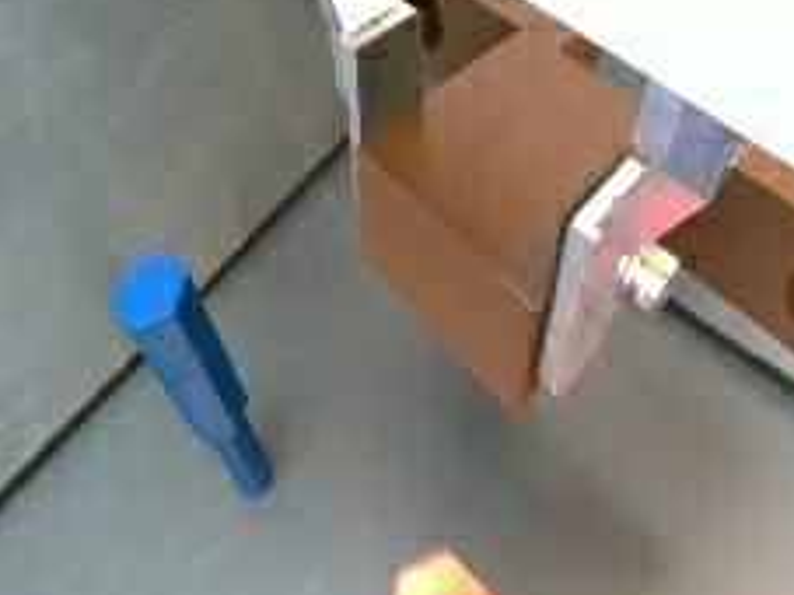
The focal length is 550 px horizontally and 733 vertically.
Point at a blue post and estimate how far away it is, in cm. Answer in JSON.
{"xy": [155, 299], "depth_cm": 15.8}
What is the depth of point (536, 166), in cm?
15.5
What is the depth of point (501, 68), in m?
0.179
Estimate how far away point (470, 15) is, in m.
0.211
